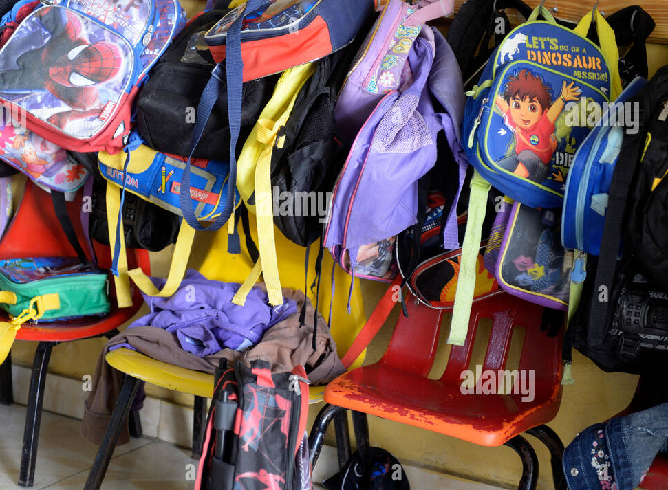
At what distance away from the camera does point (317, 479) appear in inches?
77.5

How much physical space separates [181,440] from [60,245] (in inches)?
26.1

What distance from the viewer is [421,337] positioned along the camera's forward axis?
5.71 feet

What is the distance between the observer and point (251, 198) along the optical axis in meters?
1.59

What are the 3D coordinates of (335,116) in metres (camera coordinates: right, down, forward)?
(0.00, -0.26, 1.55)

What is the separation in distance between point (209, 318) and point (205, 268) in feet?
0.78

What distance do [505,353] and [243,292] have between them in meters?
0.60

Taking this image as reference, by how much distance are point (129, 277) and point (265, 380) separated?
0.70m

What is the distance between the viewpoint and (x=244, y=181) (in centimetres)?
158

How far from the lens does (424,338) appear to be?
174 cm

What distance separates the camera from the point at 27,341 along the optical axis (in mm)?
2368

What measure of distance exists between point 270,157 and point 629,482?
0.86m

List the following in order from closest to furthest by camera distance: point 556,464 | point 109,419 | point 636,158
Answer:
point 636,158 → point 556,464 → point 109,419

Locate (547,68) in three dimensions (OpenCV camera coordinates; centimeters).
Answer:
(40, -33, 145)

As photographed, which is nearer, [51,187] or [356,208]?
[356,208]

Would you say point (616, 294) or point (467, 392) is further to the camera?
point (467, 392)

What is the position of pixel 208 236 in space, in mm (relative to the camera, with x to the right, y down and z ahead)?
(-343, -22, 2055)

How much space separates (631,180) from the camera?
127 centimetres

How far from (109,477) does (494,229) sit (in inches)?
46.3

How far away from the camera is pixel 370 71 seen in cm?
149

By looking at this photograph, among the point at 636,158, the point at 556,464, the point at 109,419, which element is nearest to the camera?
the point at 636,158

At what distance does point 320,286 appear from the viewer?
1.84 metres
